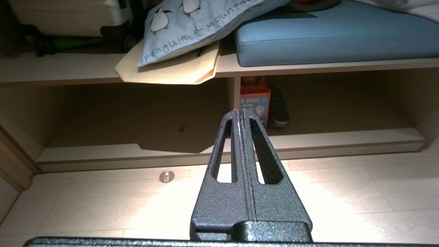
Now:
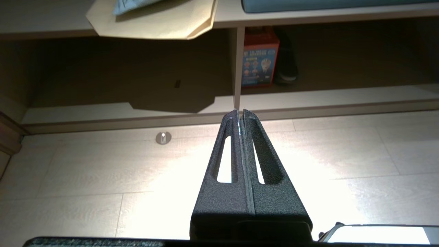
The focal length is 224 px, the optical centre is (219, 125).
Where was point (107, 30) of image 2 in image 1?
[131, 77]
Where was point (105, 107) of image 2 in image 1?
[115, 147]
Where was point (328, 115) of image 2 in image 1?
[320, 156]
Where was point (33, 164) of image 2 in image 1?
[39, 201]
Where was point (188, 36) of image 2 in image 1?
[195, 82]
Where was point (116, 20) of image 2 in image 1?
[138, 70]
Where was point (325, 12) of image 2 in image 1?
[304, 66]
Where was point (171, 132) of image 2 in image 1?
[175, 171]
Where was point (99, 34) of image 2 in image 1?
[124, 80]
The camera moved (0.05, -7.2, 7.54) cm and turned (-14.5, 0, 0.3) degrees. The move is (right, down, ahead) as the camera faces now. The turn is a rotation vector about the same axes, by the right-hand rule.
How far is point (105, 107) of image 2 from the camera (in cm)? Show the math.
Same point in image 1: (115, 147)
Lens distortion: small
With the camera's turn undone = (115, 147) rotated by (14.5, 0, -0.3) degrees = (114, 91)
Parallax in y = 91 - 107 = -16 px
Pixels from centre = 91 - 125 = -34 px
Depth = (focal length * move down - pixels from centre * move ahead) / parallax = (224 * (-7.2) - (-34) * 7.54) / (-16) = (-1612.8 - (-256.36)) / (-16) = -1356.44 / (-16) = 84.8 cm
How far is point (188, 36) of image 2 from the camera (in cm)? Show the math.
Same point in image 1: (195, 82)
Lens distortion: small
With the camera's turn undone = (195, 82) rotated by (14.5, 0, -0.3) degrees = (193, 19)
Parallax in y = 19 - 36 = -17 px
Pixels from centre = 19 - 125 = -106 px
Depth = (focal length * move down - pixels from centre * move ahead) / parallax = (224 * (-7.2) - (-106) * 7.54) / (-17) = (-1612.8 - (-799.24)) / (-17) = -813.56 / (-17) = 47.9 cm
